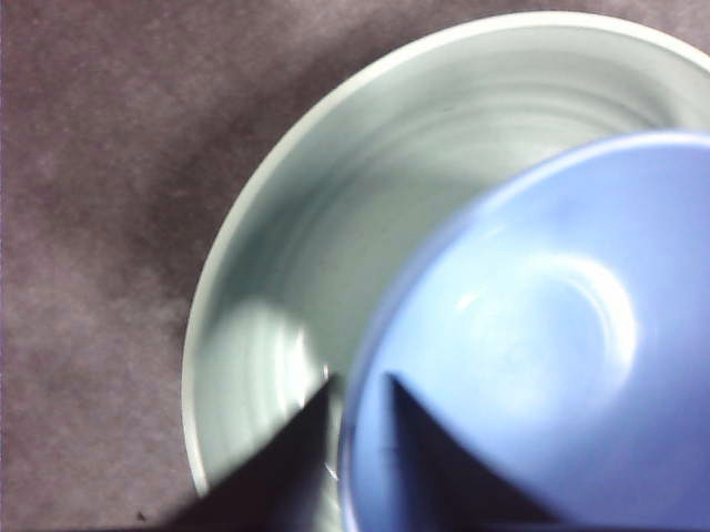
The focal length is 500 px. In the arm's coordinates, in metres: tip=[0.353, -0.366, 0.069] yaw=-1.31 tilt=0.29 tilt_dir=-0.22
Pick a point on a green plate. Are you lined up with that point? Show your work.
Green plate: pixel (288, 288)
Where the gripper would land: (351, 350)
Error right in the picture ≈ -0.019 m
Error up in the picture ≈ 0.018 m
Picture right, in the arm's axes = (cos(yaw), sin(yaw)) = (cos(-1.31), sin(-1.31)) = (0.258, -0.966)
Picture up, in the arm's axes = (-sin(yaw), cos(yaw)) = (0.966, 0.258)
Move = error right × picture right + error up × picture up = -0.019 × (0.258, -0.966) + 0.018 × (0.966, 0.258) = (0.012, 0.023) m
Target = tip + move = (0.353, -0.366) + (0.012, 0.023) = (0.365, -0.343) m
Length of the move = √(0.012² + 0.023²) = 0.026 m
Lined up (within 0.02 m)? 0.026 ≥ 0.02, so no
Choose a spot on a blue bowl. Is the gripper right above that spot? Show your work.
Blue bowl: pixel (534, 344)
Where the gripper would land: (351, 350)
Error right in the picture ≈ 0.067 m
Error up in the picture ≈ -0.004 m
Picture right, in the arm's axes = (cos(yaw), sin(yaw)) = (cos(-1.31), sin(-1.31)) = (0.258, -0.966)
Picture up, in the arm's axes = (-sin(yaw), cos(yaw)) = (0.966, 0.258)
Move = error right × picture right + error up × picture up = 0.067 × (0.258, -0.966) + (-0.004) × (0.966, 0.258) = (0.013, -0.066) m
Target = tip + move = (0.353, -0.366) + (0.013, -0.066) = (0.366, -0.432) m
Length of the move = √(0.013² + (-0.066)²) = 0.067 m
Lined up (within 0.02 m)? 0.067 ≥ 0.02, so no
